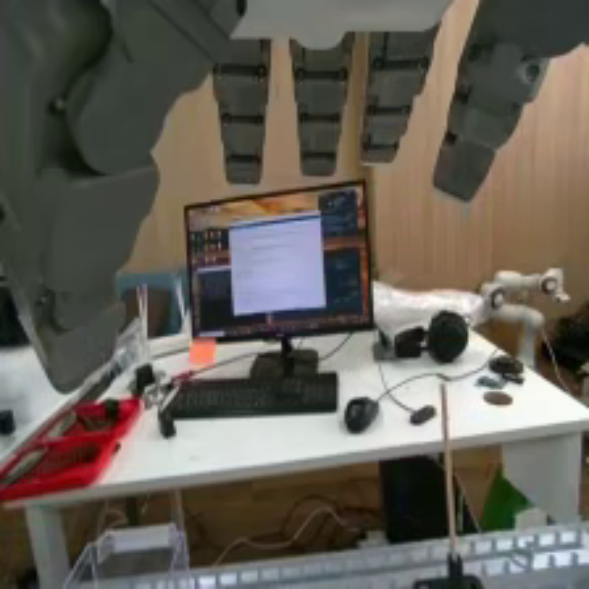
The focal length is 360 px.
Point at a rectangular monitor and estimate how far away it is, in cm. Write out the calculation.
Location: (295, 261)
Opposite edges: (190, 270), (369, 256)
Span in the image = sqrt((369 - 190)^2 + (270 - 256)^2) = 180 px
Actual span: about 53.4 cm
Distance = focal length * actual span / span in the image = 360 * 53.4 / 180 = 106.8 cm
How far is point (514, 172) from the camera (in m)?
2.503
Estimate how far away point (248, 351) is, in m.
1.262
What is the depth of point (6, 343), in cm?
100.9
